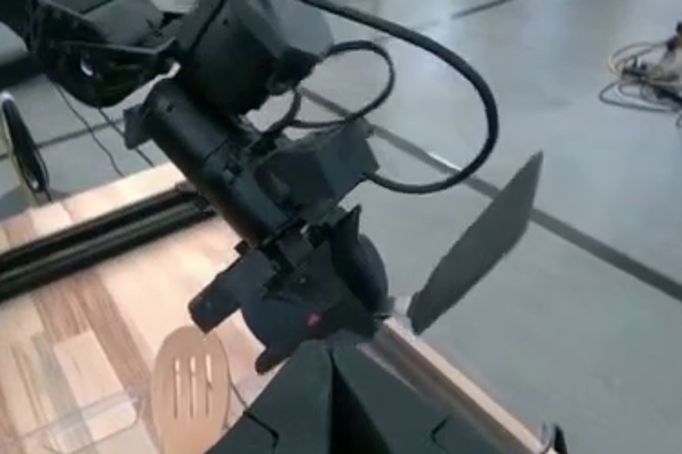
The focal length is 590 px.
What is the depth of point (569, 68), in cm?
315.5
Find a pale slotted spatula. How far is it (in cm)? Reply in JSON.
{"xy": [188, 387], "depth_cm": 41.7}
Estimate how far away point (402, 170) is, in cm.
249.3
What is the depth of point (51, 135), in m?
3.067
